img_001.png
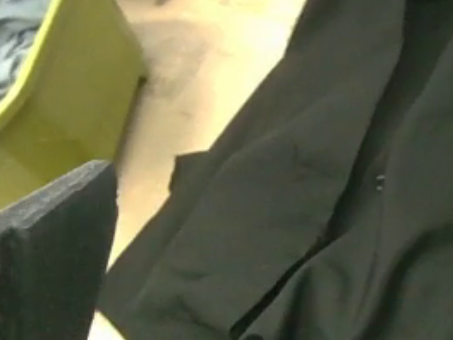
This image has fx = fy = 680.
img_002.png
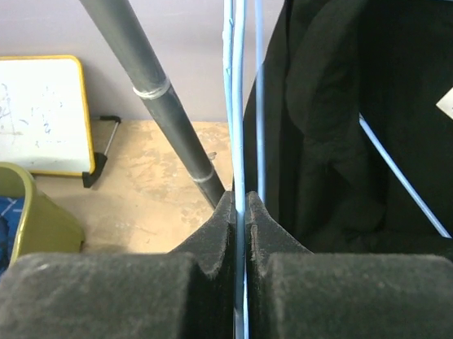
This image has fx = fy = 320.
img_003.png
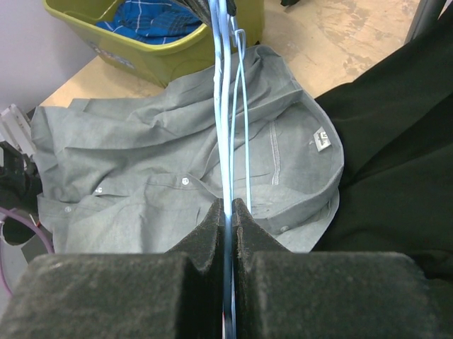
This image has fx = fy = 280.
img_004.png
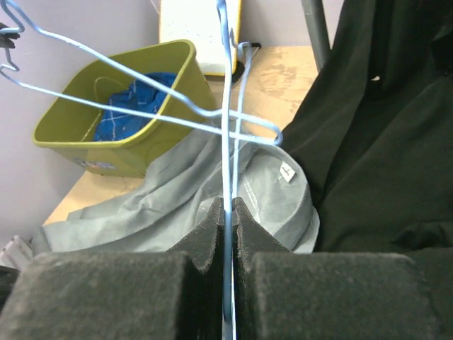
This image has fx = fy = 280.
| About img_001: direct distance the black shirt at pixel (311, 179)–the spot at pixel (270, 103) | 0.094 m |
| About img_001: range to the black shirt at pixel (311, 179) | 0.488 m |
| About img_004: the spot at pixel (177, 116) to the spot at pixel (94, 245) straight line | 0.279 m |
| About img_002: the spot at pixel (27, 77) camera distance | 0.571 m |
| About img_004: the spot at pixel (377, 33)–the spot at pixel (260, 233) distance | 0.331 m |
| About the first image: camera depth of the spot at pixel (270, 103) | 0.555 m |
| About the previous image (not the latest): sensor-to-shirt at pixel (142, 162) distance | 0.511 m |
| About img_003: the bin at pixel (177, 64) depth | 0.423 m |
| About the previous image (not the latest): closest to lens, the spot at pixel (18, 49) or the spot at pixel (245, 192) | the spot at pixel (245, 192) |
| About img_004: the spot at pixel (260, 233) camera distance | 0.093 m |
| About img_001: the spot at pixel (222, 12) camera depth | 0.740 m |
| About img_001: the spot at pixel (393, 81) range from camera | 0.459 m |
